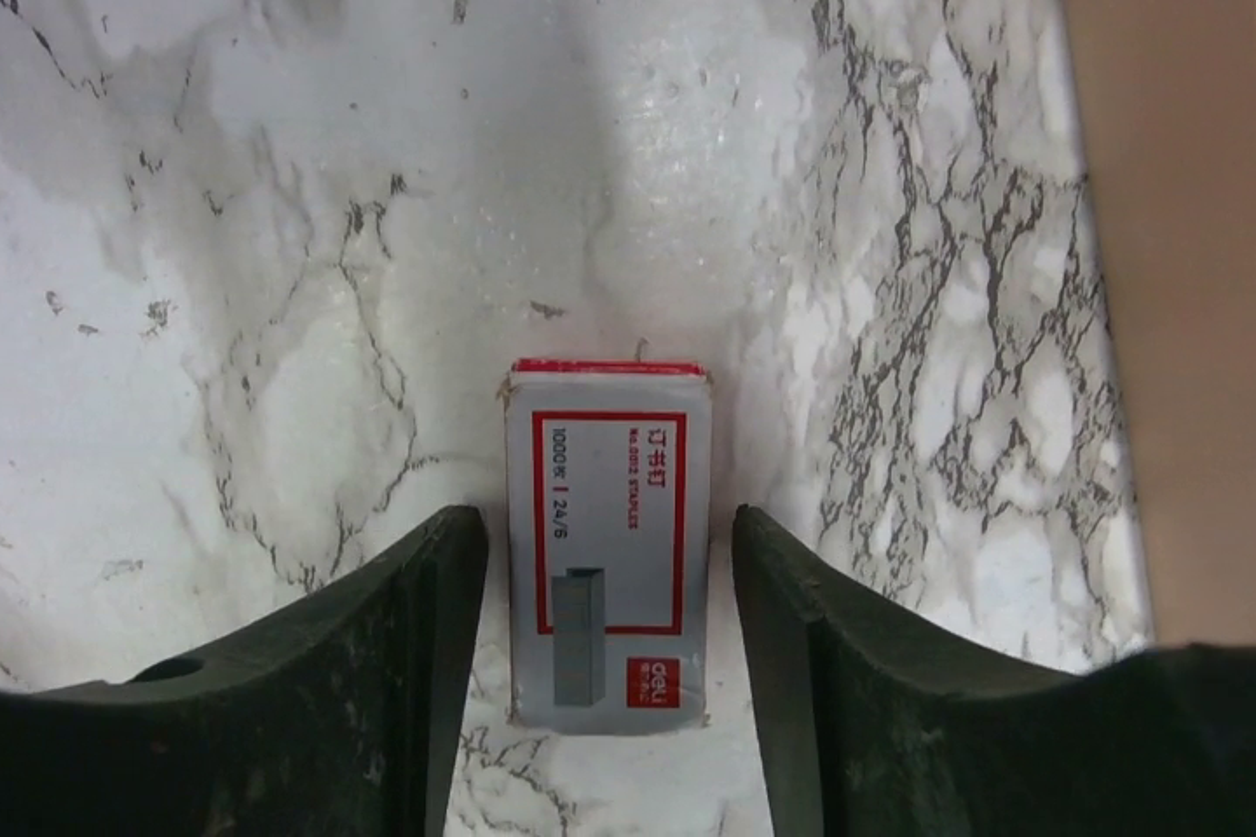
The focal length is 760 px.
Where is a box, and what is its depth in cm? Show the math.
Location: (604, 417)
Edges: (607, 361), (607, 733)
Size in the image = 733 - 361 = 372 px
Physical size ≈ 7.1 cm
Distance = focal length × physical size / size in the image = 760 × 7.1 / 372 = 14.5 cm
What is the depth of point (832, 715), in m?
0.074
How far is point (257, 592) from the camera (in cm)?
15.6
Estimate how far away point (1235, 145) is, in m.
0.105
